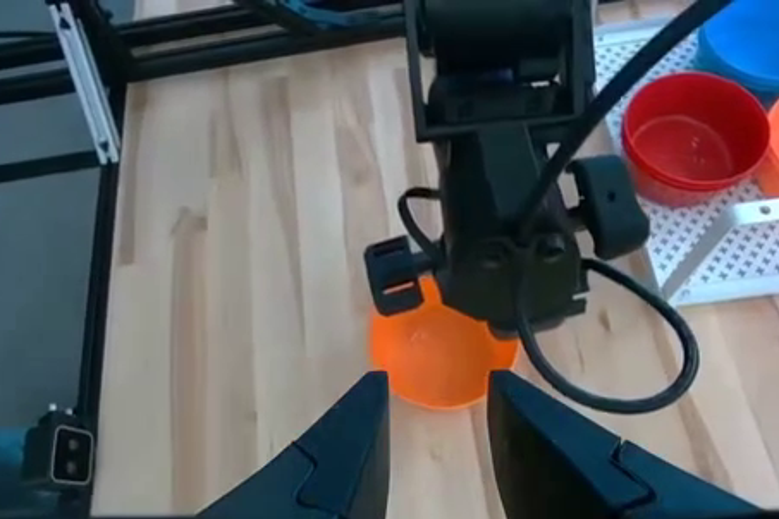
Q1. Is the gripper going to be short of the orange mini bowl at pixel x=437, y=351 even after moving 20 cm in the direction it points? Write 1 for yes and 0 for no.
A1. 1

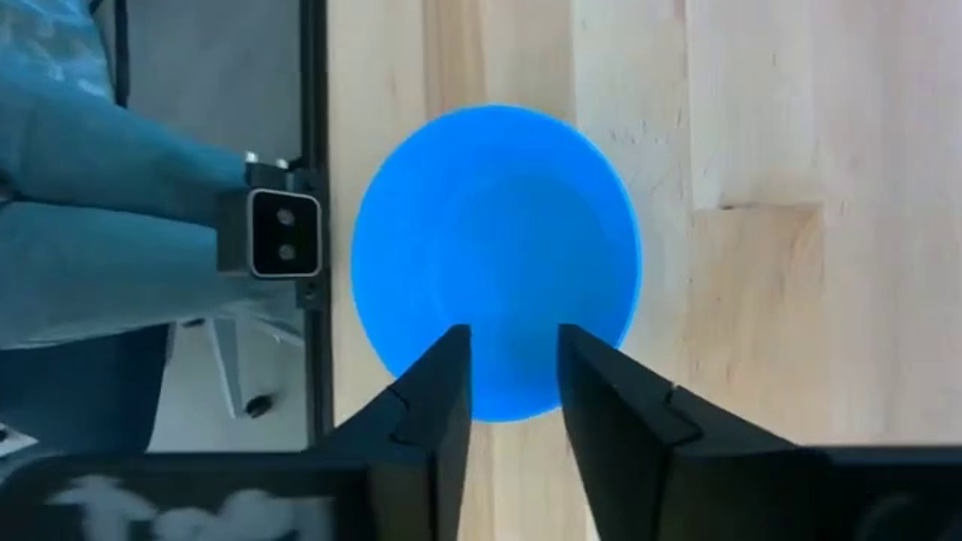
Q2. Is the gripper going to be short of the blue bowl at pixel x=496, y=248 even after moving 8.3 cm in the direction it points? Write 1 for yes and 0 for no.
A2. 1

